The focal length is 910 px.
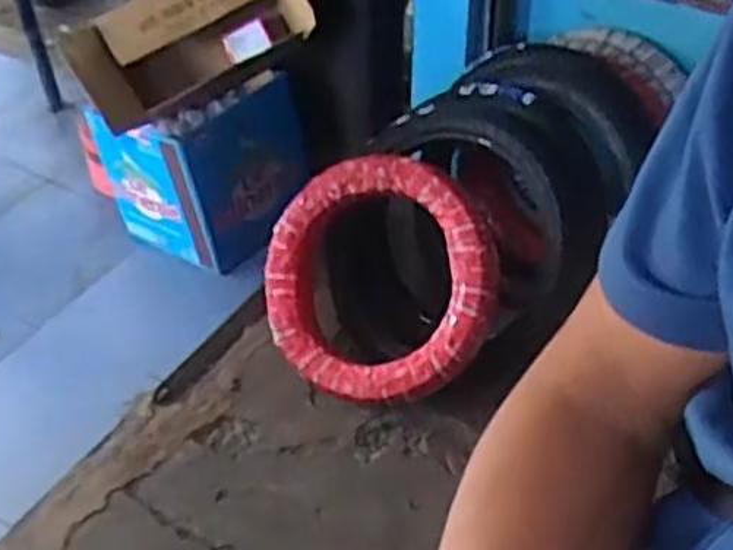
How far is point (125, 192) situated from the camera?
2162 millimetres

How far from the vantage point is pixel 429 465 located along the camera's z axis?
1777mm

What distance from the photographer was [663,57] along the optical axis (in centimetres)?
187.5

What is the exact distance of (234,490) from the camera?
5.625 ft

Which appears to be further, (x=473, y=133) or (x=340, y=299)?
(x=340, y=299)

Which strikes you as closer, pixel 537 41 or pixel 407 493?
pixel 407 493

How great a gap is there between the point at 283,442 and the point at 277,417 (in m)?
0.058

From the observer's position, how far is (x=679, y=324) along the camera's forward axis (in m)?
0.365

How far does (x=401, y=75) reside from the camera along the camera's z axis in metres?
2.432

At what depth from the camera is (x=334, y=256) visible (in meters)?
1.913

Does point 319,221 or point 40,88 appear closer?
point 319,221

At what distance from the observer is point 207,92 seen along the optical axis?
1896 millimetres

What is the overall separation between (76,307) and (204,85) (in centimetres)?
62.7

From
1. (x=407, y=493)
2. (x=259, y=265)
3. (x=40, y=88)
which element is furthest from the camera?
(x=40, y=88)

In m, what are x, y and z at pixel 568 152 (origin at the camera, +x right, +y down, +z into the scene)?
(0.397, -0.240, 1.780)

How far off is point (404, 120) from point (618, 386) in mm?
1484

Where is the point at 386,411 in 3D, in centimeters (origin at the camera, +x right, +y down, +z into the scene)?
(4.1, 27.1, 179.6)

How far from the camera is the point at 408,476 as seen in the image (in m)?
1.744

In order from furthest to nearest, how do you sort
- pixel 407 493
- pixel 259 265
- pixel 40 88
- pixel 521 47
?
pixel 40 88, pixel 259 265, pixel 521 47, pixel 407 493

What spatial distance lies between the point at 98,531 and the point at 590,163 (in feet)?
3.867

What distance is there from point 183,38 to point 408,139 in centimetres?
53.0

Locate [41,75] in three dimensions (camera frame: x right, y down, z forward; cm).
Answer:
(-97.3, -59.9, 273.7)

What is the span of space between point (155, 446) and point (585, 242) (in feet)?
3.135
